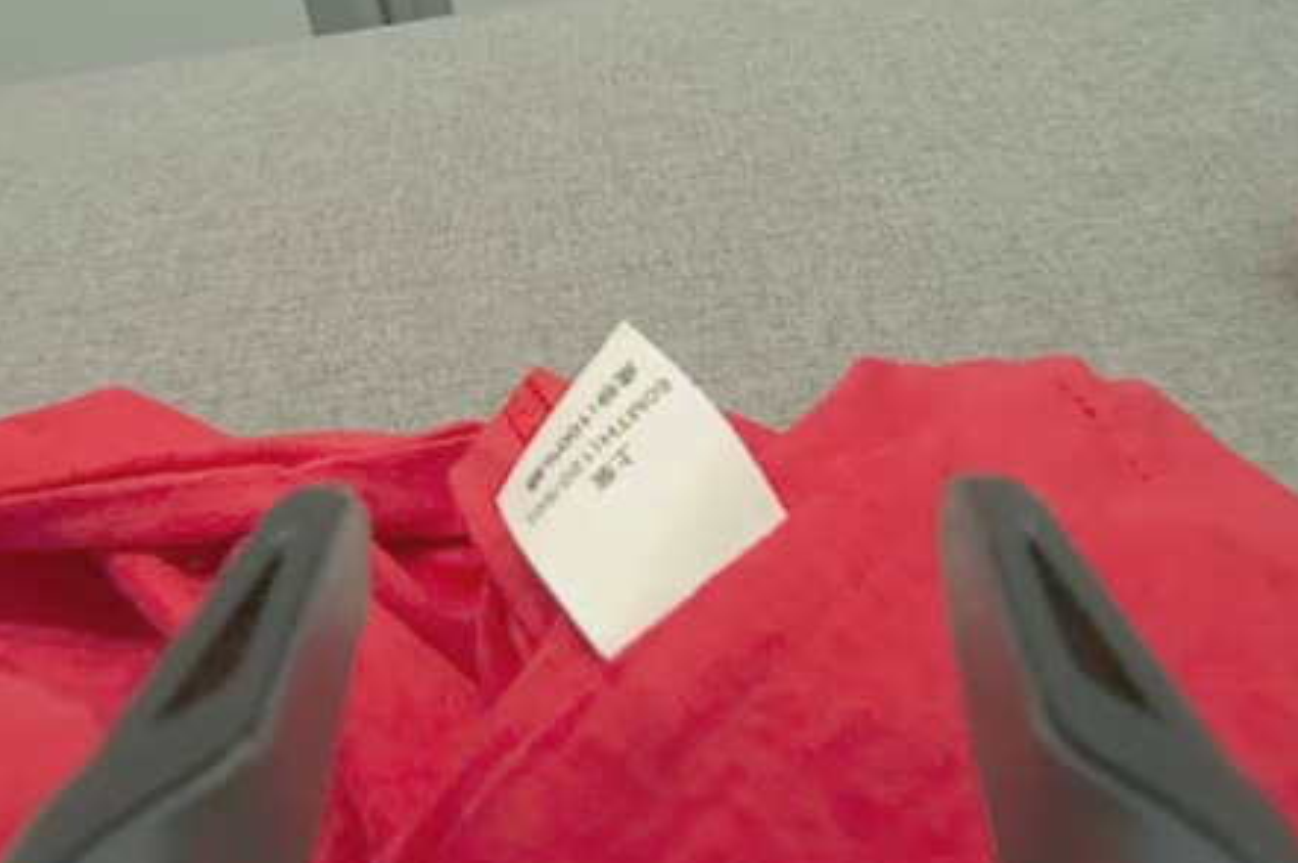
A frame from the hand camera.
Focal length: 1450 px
Planning a pinch grasp on the care label @ [635, 497]: how wide is it? Answer in cm. Tell me briefly. Close to 2.6 cm.
